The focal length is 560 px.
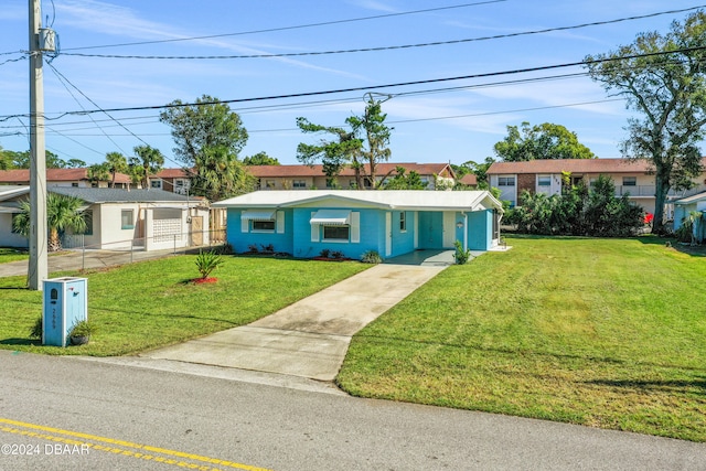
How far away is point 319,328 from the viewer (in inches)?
490

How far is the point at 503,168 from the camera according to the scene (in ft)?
173

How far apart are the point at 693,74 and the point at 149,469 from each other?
43.4 m

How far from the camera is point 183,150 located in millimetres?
63562

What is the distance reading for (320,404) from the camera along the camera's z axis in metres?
7.54

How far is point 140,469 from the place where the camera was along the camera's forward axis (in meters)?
5.45

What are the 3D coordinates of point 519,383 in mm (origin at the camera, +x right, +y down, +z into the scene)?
(2467, 2196, 8289)

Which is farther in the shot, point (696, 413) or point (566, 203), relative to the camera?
point (566, 203)

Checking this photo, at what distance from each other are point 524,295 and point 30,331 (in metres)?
12.0

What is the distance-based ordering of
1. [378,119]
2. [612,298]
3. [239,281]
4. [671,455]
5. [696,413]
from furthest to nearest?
[378,119]
[239,281]
[612,298]
[696,413]
[671,455]

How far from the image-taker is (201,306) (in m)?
14.6

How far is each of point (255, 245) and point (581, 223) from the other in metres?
25.0

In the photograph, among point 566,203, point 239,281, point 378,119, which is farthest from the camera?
point 378,119

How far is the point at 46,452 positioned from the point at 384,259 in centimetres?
1834

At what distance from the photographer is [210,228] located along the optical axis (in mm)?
33781

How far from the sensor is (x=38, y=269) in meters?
16.4

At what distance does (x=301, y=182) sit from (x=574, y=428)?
60816 mm

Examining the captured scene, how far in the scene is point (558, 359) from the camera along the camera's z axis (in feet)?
31.2

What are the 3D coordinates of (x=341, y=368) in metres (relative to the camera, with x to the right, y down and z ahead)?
(-0.19, 2.24, 9.34)

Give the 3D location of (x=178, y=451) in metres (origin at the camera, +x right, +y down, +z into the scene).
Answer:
(-1.84, 2.27, 5.86)

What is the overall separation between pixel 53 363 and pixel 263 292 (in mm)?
7326

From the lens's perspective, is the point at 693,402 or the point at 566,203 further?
the point at 566,203

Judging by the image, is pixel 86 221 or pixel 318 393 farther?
pixel 86 221
